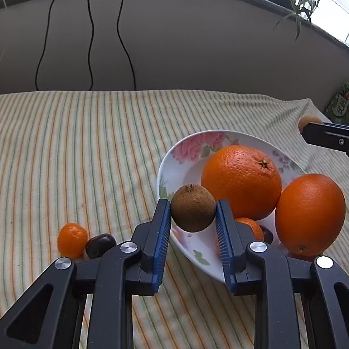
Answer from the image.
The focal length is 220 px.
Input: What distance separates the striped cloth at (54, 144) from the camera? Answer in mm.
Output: Depth: 213 millimeters.
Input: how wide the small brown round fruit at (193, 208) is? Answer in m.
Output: I'd estimate 0.025 meters.
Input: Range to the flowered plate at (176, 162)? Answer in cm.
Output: That's 21.0 centimeters.
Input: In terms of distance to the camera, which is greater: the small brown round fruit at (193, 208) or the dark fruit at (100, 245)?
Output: The dark fruit is deeper.
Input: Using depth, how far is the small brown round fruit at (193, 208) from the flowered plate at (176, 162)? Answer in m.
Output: 0.103 meters or so.
